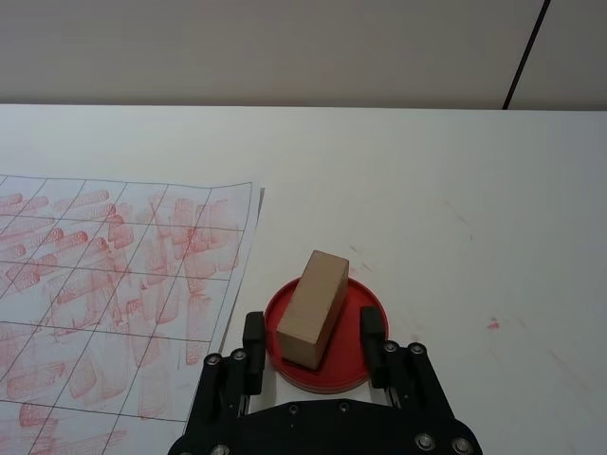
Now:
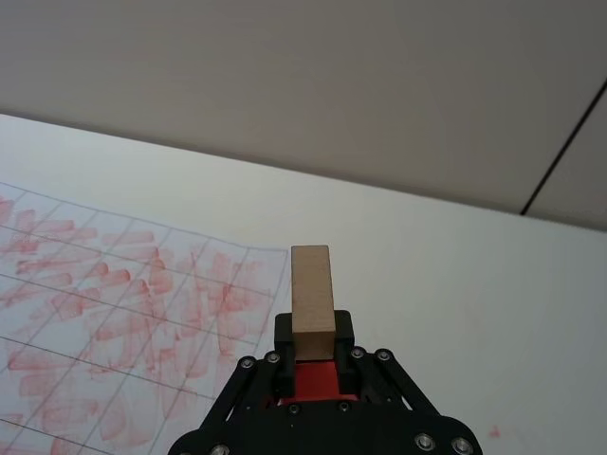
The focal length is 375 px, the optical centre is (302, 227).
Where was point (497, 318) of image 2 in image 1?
[487, 212]
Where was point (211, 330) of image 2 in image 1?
[178, 274]
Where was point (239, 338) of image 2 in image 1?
[210, 277]
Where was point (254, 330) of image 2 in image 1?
[225, 266]
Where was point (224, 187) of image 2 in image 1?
[178, 133]
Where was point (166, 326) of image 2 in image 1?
[130, 278]
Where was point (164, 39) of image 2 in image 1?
out of view
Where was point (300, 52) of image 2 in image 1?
out of view
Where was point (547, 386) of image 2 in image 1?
[548, 270]
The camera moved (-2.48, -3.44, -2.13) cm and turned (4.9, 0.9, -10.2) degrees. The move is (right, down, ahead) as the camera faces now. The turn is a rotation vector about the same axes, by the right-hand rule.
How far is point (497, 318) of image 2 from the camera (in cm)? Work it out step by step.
Match in image 1: (487, 212)
Lens distortion: small
Corrected for the turn = (487, 212) rotated by (-4.9, -0.9, 10.2) degrees = (477, 276)
Shift in y = 276 - 318 = -42 px
Pixels from centre = 276 - 227 = 49 px
Depth = (focal length * move down - pixels from centre * move ahead) / shift = (375 * (-3.44) - 49 * (-2.13)) / (-42) = (-1290 - (-104.37)) / (-42) = -1185.63 / (-42) = 28.2 cm
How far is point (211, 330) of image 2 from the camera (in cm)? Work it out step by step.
Match in image 1: (178, 274)
Lens distortion: small
Corrected for the turn = (178, 274) rotated by (-4.9, -0.9, 10.2) degrees = (161, 283)
Shift in x = 161 - 211 = -50 px
Pixels from centre = 161 - 302 = -141 px
Depth = (focal length * move right - pixels from centre * move ahead) / shift = (375 * (-2.48) - (-141) * (-2.13)) / (-50) = (-930 - 300.33) / (-50) = -1230.33 / (-50) = 24.6 cm
